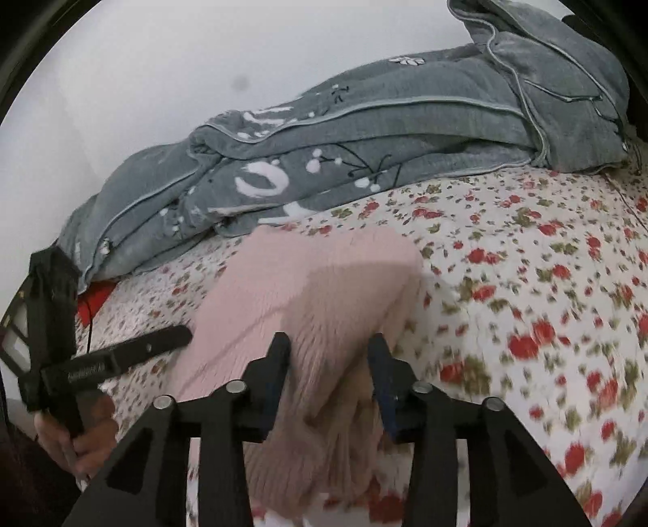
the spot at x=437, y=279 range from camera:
8.1 inches
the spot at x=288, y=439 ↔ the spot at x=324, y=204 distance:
13.5 inches
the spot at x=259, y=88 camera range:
21.1 inches
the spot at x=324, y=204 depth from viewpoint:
15.1 inches
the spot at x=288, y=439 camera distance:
3.6 inches
